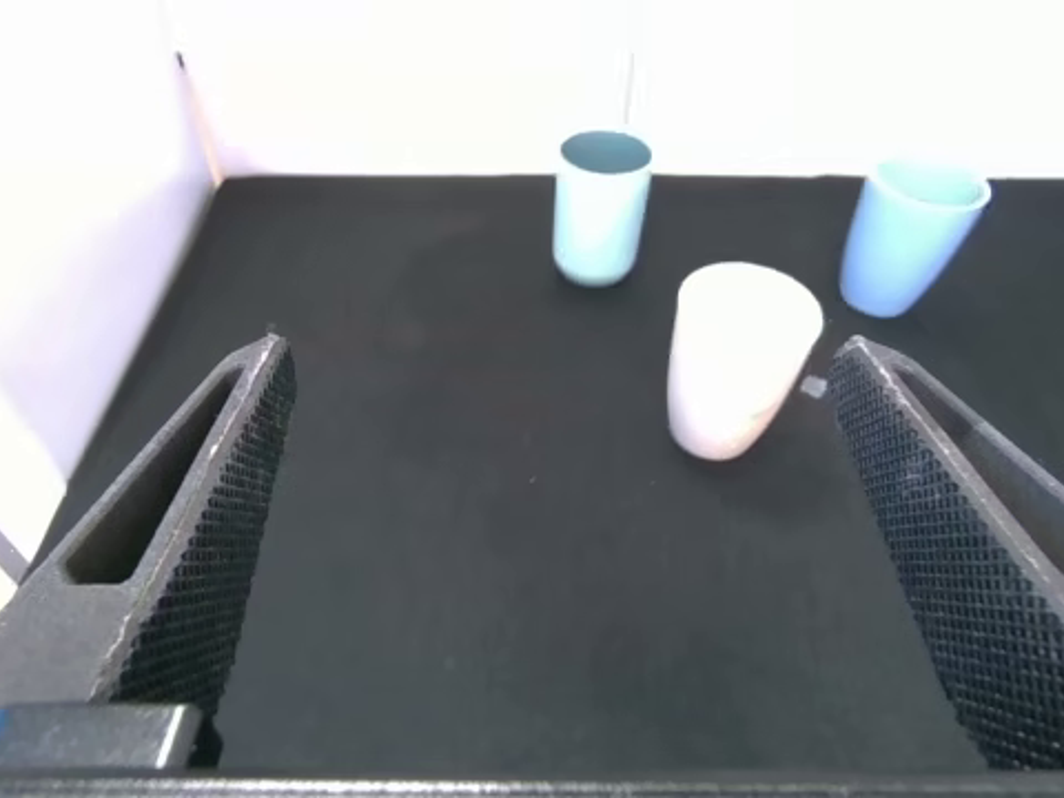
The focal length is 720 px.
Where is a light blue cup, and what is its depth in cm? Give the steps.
Location: (909, 236)
Edge pixels: (855, 207), (950, 260)
Apparent size = √((950 - 855)² + (260 - 207)²) = 109 px
True size ≈ 7.2 cm
Distance from the camera = focal length · true size / apparent size = 720 · 7.2 / 109 = 47.6 cm
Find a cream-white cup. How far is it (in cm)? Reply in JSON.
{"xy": [739, 357], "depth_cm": 37.4}
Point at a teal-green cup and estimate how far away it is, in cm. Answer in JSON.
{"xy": [601, 209], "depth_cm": 51.4}
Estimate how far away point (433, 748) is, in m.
0.326
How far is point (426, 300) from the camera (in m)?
0.564
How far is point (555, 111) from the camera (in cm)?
65.3
